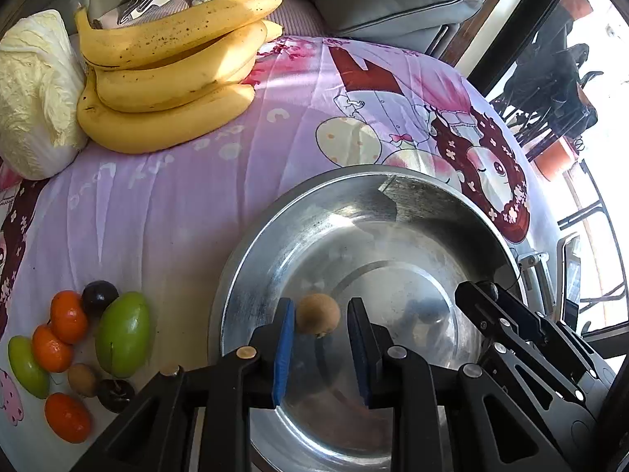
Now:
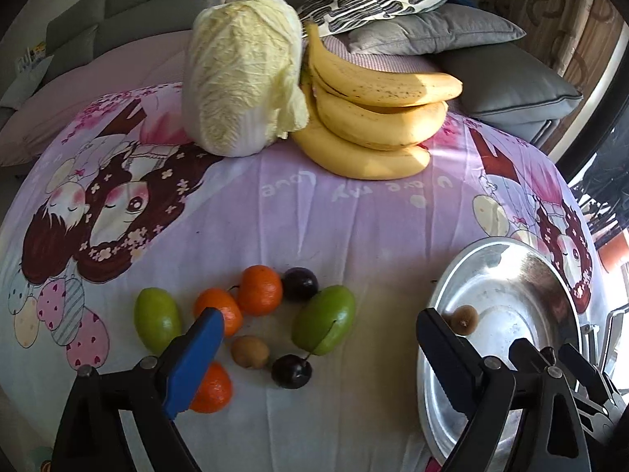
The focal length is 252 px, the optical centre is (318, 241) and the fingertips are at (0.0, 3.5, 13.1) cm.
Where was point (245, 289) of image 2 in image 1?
[54, 321]
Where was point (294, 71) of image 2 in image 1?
[54, 74]
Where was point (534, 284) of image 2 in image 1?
[433, 219]
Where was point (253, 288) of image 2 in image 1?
[57, 319]
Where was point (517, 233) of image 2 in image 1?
[396, 154]
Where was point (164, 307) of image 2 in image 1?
[22, 353]
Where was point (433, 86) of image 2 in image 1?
[227, 7]
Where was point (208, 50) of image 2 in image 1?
out of view
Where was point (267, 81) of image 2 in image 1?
[30, 100]
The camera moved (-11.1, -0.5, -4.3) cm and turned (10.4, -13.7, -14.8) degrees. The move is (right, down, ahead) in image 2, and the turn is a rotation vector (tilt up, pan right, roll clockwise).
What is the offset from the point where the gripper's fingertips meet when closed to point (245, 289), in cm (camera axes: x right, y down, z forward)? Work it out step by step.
Match in image 1: (54, 321)
Lens distortion: too large to triangulate
Depth by eye: about 16.5 cm
Right of the camera: about -5.0 cm
Down from the camera: about 3.3 cm
From the fingertips = (right, down, depth) - fingertips = (-5.0, 3.3, 16.5) - (0.0, 3.5, 13.1) = (-5.0, -0.2, 3.4) cm
Between the fingers? no
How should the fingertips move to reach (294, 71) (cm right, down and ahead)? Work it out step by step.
Match in image 1: (54, 74)
Lens distortion: too large to triangulate
Depth by eye: about 16.8 cm
Right of the camera: about -1.9 cm
Down from the camera: about -13.6 cm
From the fingertips = (right, down, depth) - fingertips = (-1.9, -13.6, 16.8) - (0.0, 3.5, 13.1) = (-1.9, -17.1, 3.7) cm
Between the fingers? no
